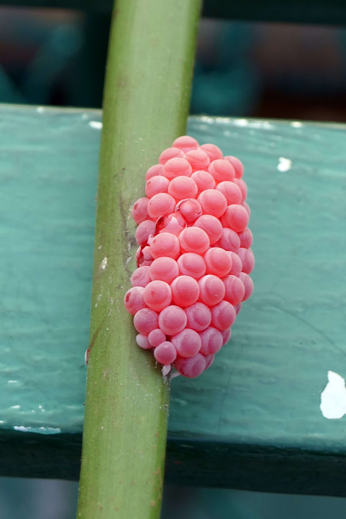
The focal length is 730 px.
Quick check: width of the pink egg cluster in mm?
Answer: 12 mm
What is the length of the pink egg cluster at its widest or tallest, whichever is longer in mm?
Answer: 25 mm
What's the distance from my viewpoint to the white paint speck seen at (38, 429) in mm?
Answer: 86 mm
